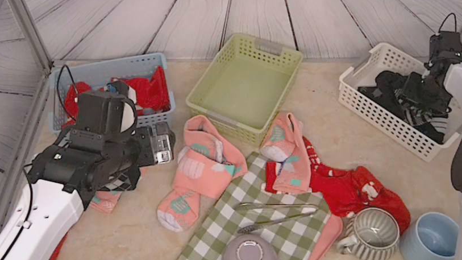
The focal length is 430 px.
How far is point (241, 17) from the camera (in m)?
1.165
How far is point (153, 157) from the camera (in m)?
0.696
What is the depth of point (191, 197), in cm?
95.0
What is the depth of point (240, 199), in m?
0.941
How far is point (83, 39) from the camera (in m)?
1.222
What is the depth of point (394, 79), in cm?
104.7
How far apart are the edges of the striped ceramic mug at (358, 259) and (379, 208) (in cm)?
11.8
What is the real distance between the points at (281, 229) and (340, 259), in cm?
13.0
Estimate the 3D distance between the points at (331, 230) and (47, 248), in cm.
60.8
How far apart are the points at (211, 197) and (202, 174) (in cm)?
5.3
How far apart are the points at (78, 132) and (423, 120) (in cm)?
80.7
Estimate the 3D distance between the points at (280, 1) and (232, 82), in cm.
25.4
